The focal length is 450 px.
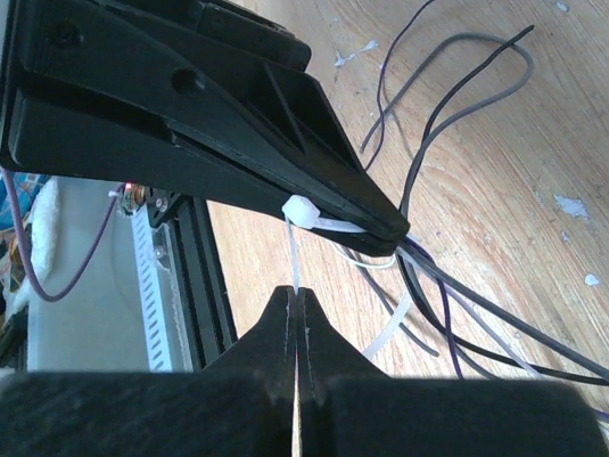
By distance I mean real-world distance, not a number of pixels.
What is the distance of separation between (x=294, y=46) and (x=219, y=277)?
0.833 ft

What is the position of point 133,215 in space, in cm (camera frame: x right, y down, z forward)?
(-20.2, -1.5, 53.3)

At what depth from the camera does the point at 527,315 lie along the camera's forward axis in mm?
209

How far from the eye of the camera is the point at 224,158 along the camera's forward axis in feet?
0.470

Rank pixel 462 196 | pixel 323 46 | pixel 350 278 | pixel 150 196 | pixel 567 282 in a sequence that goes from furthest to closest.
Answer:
pixel 150 196, pixel 323 46, pixel 350 278, pixel 462 196, pixel 567 282

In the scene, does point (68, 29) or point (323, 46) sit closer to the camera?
point (68, 29)

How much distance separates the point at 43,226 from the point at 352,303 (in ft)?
2.093

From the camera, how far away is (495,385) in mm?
32

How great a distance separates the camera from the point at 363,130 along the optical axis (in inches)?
12.18

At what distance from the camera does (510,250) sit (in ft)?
0.726

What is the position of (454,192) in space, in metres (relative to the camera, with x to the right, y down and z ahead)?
(0.084, -0.020, 0.250)

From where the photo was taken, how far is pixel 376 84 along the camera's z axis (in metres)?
0.311

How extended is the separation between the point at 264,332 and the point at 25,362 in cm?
78.2

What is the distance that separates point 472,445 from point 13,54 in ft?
0.493

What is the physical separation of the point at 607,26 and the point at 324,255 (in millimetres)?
199

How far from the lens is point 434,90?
10.84 inches

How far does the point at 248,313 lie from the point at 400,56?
0.719 feet

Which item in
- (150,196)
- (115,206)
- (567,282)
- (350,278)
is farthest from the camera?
(115,206)

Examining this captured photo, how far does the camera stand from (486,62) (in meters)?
0.252

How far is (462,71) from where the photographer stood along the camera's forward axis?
0.865ft

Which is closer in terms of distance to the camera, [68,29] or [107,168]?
[68,29]

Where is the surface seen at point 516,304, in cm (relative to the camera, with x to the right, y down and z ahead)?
(10.3, 3.7, 21.3)

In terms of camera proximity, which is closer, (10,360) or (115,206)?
(115,206)
